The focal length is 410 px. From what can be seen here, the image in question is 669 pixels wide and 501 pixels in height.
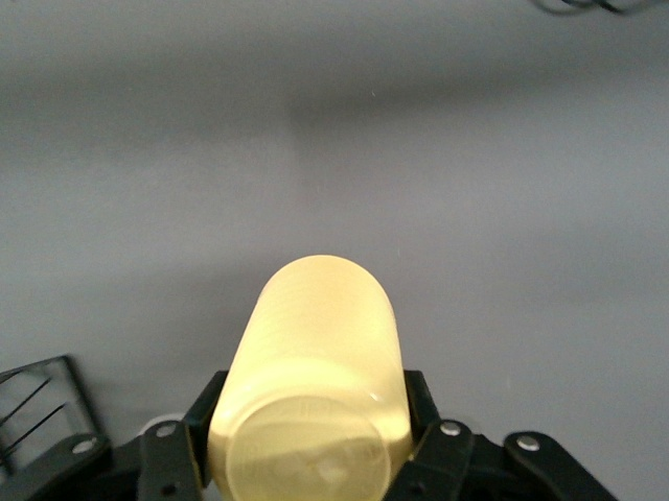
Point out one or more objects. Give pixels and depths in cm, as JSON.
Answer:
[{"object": "yellow cup", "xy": [314, 387], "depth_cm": 11.4}, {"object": "rack", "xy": [42, 402], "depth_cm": 48.7}]

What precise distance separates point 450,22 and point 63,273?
49.2 cm

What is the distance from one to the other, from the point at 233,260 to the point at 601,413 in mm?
463

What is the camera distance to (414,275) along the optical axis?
1.452ft

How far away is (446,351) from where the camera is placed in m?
0.460

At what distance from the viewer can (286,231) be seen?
436 mm

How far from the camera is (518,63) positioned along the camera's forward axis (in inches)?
15.62

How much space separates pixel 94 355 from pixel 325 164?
0.351 meters

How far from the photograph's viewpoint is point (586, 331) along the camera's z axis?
1.480ft

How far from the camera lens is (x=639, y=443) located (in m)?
0.478

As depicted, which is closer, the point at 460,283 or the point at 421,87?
the point at 421,87

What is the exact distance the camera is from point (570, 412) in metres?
0.472

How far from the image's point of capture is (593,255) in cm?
43.3

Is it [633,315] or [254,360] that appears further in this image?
[633,315]

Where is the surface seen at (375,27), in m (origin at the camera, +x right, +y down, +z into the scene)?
(0.038, -0.220, 0.394)

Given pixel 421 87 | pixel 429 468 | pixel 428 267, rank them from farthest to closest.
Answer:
1. pixel 428 267
2. pixel 421 87
3. pixel 429 468

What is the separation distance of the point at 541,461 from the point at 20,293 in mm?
549

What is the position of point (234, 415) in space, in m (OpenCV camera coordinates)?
(-0.029, 0.047, 0.115)
